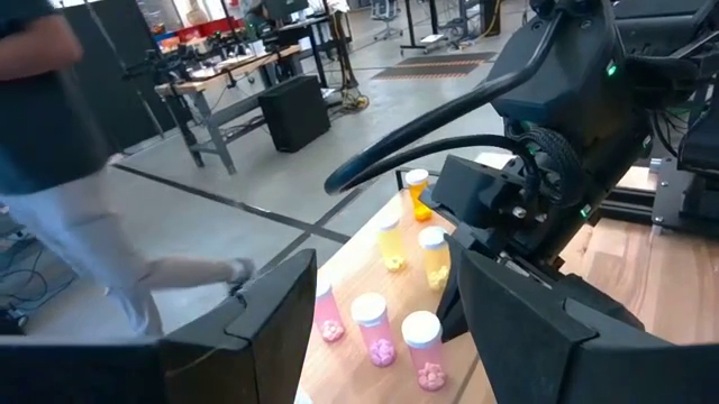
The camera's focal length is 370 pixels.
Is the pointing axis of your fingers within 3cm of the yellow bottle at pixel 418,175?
Nope.
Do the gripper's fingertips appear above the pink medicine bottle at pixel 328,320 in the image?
Yep.
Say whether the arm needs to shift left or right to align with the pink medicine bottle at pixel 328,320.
Left.
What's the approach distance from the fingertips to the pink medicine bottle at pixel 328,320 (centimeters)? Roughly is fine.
Roughly 17cm.
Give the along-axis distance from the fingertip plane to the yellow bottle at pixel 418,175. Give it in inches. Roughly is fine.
Roughly 13in.
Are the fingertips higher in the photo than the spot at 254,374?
Yep.
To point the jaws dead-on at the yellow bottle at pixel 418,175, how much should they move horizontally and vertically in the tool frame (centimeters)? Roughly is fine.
6cm to the right, then 6cm down.
